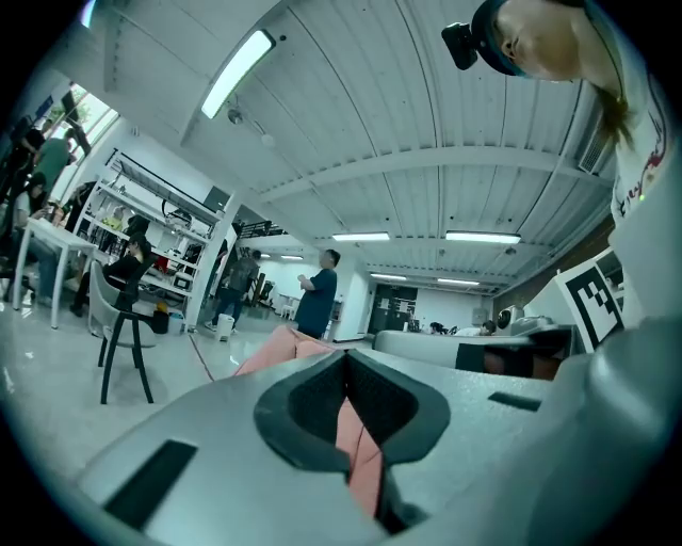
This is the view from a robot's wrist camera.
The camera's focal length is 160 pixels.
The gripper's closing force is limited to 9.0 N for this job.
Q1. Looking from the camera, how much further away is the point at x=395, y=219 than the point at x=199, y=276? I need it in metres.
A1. Roughly 0.77 metres

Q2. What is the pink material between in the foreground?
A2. The pink material is between the two dark jaws of the gripper.

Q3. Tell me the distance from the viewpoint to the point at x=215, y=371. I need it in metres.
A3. Roughly 1.30 metres

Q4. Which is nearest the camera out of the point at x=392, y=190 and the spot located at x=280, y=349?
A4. The spot located at x=280, y=349

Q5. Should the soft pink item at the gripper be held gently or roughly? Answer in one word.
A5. Gently

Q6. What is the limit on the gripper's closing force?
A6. The closing force is limited to 9.0 N.

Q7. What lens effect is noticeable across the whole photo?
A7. Strong fisheye distortion with dark corners

